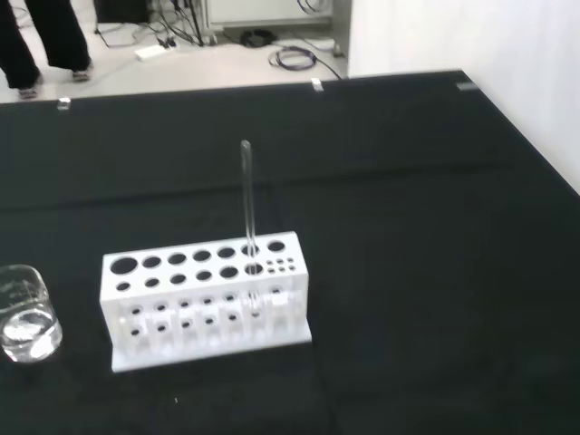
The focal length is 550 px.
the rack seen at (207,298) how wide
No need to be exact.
Roughly 13 centimeters
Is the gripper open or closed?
Can't tell, no gripper is visible
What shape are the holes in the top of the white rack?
Round
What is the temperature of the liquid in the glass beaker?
Can't tell from the photo
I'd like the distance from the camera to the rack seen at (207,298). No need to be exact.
Roughly 65 centimeters
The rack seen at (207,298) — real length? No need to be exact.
Roughly 23 centimeters
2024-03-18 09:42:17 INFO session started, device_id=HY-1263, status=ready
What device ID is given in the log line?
HY-1263
